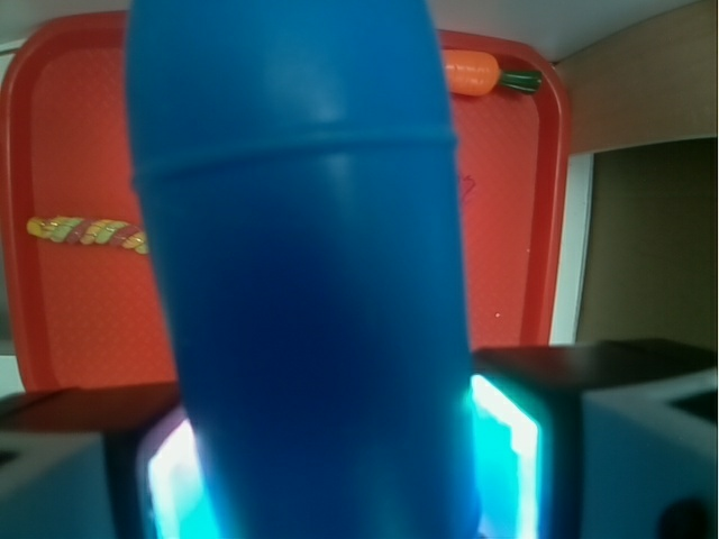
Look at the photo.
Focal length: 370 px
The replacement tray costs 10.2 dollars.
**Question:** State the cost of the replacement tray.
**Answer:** The replacement tray costs 10.2 dollars.

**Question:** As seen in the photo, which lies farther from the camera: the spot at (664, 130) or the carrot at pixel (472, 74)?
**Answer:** Given the spot at (664, 130) and the carrot at pixel (472, 74), the farther one from the lens is the carrot at pixel (472, 74).

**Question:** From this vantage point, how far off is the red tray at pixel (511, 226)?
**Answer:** The red tray at pixel (511, 226) sits 0.286 m from the camera.

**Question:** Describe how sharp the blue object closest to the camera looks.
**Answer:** It looks blurry and out of focus.

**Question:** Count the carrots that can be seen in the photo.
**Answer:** one

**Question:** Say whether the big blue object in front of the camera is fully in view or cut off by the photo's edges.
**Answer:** cut off by the edges

